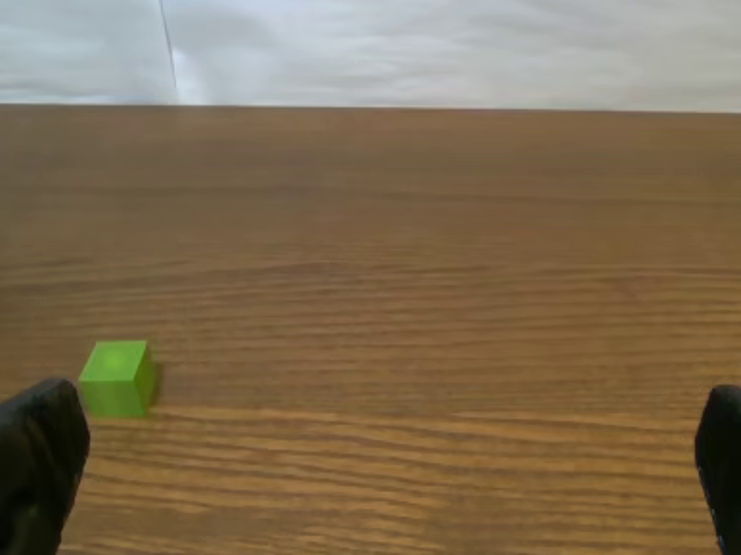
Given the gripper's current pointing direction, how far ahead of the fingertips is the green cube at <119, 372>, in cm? about 13.1 cm
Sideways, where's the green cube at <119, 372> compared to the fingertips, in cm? left: 13.8 cm
